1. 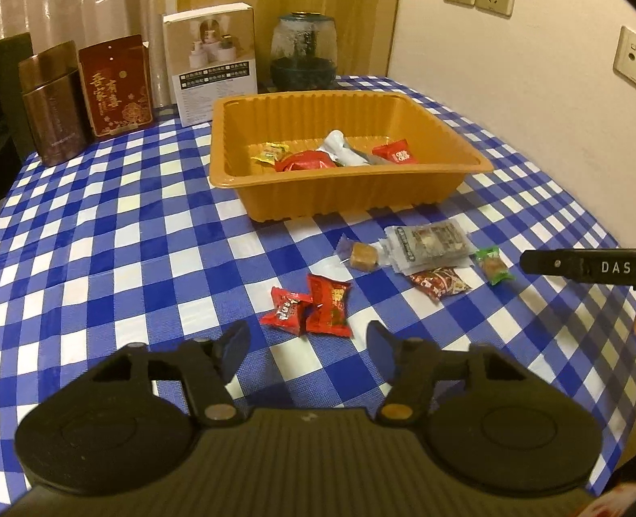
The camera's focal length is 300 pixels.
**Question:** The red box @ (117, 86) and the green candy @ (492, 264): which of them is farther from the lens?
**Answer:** The red box is the more distant one.

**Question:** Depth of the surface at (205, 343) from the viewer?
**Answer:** 0.097 metres from the camera.

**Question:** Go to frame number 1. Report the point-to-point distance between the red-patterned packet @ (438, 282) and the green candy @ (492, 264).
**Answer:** Just about 0.069 metres.

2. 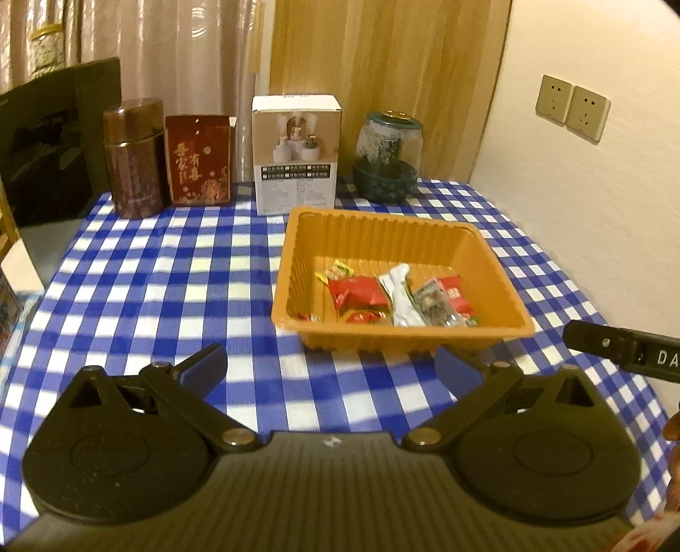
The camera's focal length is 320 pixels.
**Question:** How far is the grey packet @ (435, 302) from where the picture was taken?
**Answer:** The camera is 0.355 metres from the grey packet @ (435, 302).

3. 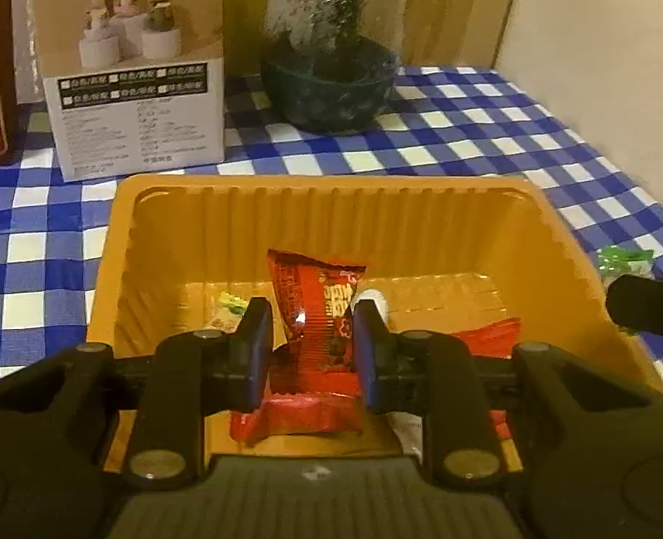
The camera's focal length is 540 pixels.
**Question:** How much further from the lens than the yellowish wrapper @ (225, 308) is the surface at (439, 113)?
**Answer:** Just about 0.227 metres.

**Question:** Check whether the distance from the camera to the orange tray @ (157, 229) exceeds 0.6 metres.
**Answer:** nope

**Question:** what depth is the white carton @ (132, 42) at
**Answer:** The camera is 0.322 metres from the white carton @ (132, 42).

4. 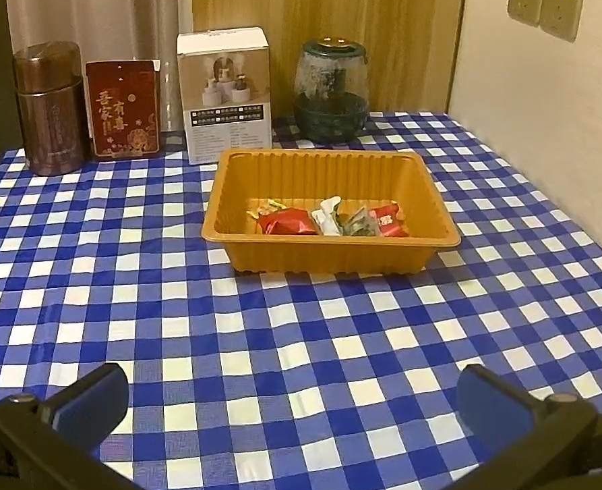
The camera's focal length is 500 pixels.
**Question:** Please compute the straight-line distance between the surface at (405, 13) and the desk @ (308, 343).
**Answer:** ~0.668 metres

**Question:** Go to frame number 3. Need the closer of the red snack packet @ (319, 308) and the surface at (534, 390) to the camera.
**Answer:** The surface at (534, 390) is closest.

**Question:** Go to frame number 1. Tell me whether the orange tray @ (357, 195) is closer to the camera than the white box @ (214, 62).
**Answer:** yep

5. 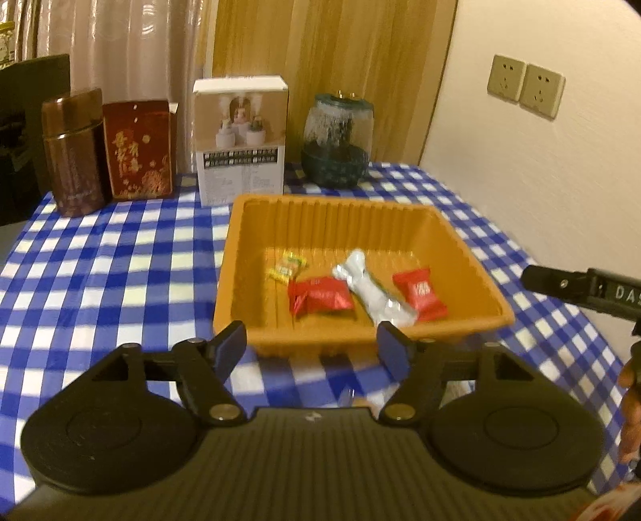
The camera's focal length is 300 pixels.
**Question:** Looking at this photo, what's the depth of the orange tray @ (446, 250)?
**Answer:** 0.350 metres from the camera.

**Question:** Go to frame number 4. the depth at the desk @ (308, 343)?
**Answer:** Approximately 0.484 metres.

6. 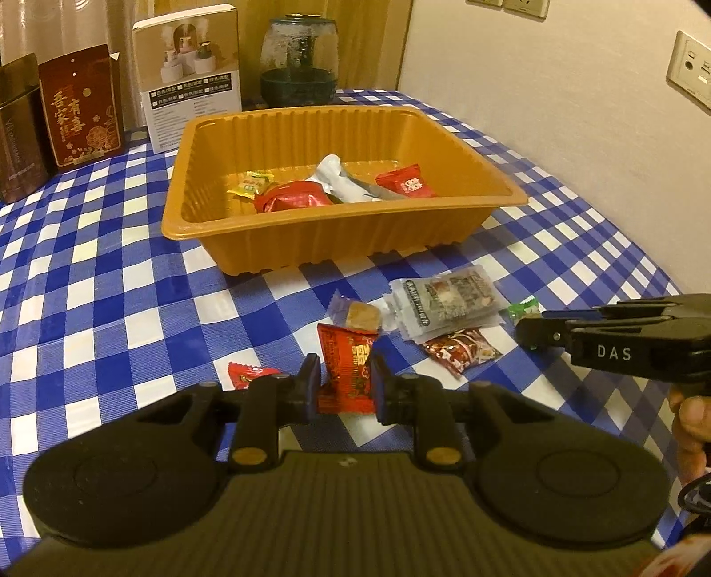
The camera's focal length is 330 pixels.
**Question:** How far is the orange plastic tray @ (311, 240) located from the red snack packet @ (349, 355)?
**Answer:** approx 0.096 metres

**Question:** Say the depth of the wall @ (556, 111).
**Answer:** Maybe 0.396 metres.

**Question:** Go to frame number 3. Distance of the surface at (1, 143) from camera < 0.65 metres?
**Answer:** yep

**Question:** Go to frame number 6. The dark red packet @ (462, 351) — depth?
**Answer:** Somewhere near 0.193 metres.

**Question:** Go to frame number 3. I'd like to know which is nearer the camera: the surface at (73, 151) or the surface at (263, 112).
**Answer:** The surface at (73, 151) is closer to the camera.

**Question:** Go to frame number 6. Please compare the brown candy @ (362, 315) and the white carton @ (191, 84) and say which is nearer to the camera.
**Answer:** Pretty sure it's the brown candy.

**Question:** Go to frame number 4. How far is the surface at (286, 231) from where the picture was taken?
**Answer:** The surface at (286, 231) sits about 0.600 metres away.

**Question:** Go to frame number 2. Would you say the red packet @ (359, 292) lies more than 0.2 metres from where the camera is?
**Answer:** yep

